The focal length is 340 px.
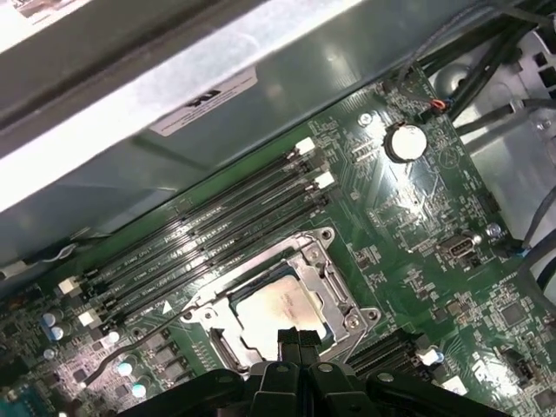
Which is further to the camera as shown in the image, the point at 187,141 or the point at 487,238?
the point at 487,238

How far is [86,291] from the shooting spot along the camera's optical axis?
0.190 m

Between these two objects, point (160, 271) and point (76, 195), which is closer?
point (76, 195)

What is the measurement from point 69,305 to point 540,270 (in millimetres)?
295

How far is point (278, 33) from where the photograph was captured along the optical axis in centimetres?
5.1

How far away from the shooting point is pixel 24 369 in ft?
0.668

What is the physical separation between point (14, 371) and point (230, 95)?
21.9 centimetres

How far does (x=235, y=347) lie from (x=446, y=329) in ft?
0.423

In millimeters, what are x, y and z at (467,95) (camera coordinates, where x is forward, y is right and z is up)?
(209, 116, 72)

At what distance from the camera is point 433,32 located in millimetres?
160

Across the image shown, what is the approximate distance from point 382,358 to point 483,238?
0.095 m

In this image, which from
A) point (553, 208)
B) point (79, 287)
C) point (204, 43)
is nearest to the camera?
point (204, 43)

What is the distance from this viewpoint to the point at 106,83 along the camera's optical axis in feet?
0.164

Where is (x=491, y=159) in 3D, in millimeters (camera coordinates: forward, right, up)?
(217, 136, 34)

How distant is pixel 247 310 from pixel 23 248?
112mm

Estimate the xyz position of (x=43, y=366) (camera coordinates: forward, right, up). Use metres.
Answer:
(0.205, -0.142, -0.093)

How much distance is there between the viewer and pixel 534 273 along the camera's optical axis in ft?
0.721

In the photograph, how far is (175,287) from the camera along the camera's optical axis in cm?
20.3

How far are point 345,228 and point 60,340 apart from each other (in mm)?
184

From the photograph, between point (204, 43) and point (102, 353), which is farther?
point (102, 353)

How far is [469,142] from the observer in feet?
0.715

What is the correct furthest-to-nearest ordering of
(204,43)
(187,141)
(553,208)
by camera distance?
(553,208), (187,141), (204,43)

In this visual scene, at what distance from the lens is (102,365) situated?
0.675ft
